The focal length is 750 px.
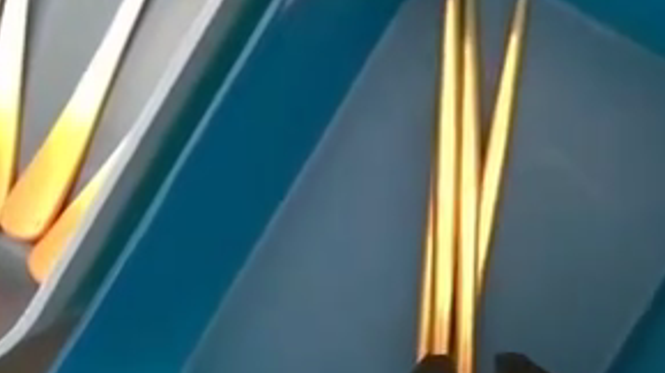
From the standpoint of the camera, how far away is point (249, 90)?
18.2 cm

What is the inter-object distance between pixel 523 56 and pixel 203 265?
0.112 meters

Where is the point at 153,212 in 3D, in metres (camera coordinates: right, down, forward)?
(-0.041, 0.006, 0.176)

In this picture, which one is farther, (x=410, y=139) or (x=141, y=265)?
(x=410, y=139)

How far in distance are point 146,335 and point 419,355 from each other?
0.257 feet

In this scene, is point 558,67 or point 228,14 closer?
point 228,14

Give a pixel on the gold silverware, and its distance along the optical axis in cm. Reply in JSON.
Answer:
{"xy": [463, 178], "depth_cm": 21.8}

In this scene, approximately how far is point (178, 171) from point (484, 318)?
0.101 m

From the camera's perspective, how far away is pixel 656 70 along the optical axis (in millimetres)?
217

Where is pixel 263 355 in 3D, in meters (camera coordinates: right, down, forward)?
(-0.021, 0.052, 0.228)

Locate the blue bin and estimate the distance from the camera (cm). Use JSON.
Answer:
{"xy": [348, 178], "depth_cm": 22.9}

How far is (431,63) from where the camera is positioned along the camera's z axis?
0.229m

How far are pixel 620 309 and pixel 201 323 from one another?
0.412ft

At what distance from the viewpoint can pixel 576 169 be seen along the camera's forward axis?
21.9 centimetres

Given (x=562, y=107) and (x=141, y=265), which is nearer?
(x=141, y=265)

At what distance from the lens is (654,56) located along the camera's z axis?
0.217m

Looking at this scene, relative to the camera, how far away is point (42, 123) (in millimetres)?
247

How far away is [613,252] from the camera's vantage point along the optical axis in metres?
0.214

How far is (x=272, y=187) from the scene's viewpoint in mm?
221
